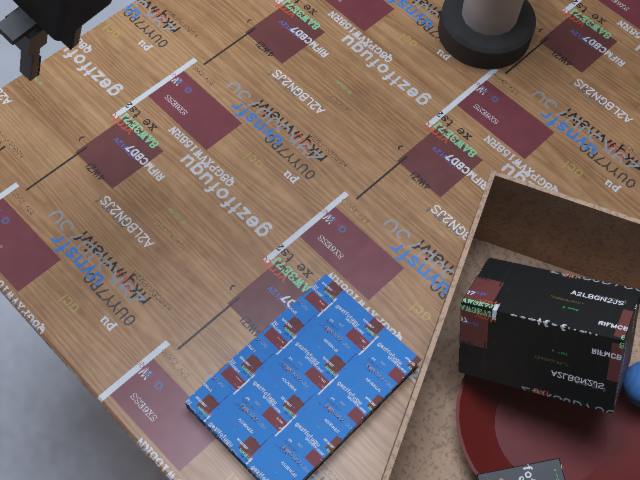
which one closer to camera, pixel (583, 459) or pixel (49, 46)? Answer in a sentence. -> Pixel (583, 459) is closer to the camera.
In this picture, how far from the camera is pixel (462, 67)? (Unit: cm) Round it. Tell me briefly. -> Estimated at 102 cm.
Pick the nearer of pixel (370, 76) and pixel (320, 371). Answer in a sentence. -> The closer one is pixel (320, 371).
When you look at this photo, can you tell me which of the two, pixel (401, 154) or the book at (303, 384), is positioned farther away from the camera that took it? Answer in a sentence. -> Pixel (401, 154) is farther.
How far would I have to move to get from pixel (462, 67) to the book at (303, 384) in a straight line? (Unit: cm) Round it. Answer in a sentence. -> They're about 42 cm apart.
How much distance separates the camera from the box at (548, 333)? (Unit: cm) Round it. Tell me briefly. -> Maybe 73 cm.
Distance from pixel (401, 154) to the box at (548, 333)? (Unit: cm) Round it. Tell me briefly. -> Estimated: 30 cm.
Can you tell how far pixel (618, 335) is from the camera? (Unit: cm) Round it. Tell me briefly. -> 70 cm, roughly.
